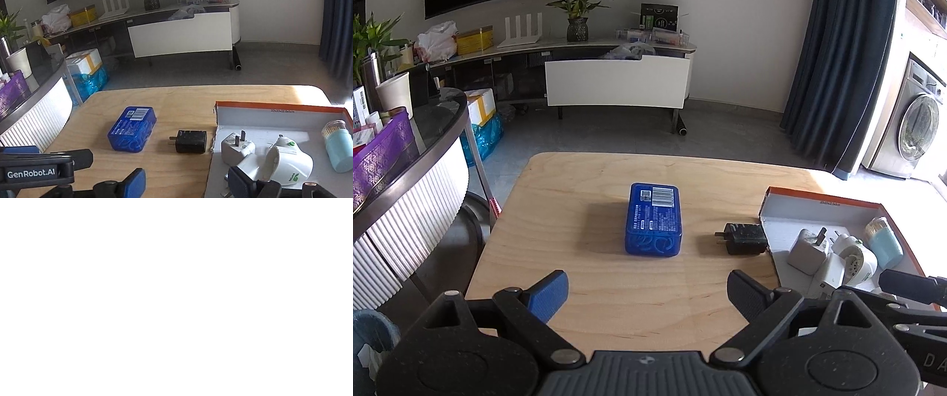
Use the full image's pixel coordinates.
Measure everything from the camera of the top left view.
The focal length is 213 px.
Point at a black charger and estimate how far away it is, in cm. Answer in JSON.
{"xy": [191, 141], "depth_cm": 30.5}
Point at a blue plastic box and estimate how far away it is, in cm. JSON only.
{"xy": [133, 132], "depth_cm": 32.0}
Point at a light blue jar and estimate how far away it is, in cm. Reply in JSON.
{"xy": [341, 150], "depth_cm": 22.5}
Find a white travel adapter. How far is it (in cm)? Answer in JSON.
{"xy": [291, 167], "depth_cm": 21.5}
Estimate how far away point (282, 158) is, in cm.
21.6
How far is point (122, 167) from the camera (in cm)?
30.8
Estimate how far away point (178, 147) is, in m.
0.31
